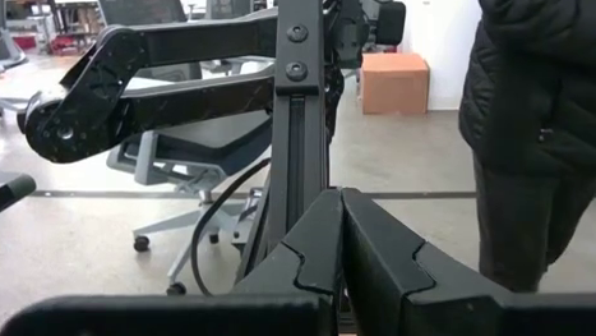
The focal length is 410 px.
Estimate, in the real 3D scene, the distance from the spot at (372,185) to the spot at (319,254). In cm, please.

approximately 208.2 cm

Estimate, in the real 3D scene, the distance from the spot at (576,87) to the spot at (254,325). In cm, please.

approximately 78.3 cm

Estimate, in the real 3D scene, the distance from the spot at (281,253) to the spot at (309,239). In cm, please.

approximately 0.8 cm

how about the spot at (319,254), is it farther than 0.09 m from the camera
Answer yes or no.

no

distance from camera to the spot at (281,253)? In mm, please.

approximately 70 mm

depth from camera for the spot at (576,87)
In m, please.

approximately 0.652 m

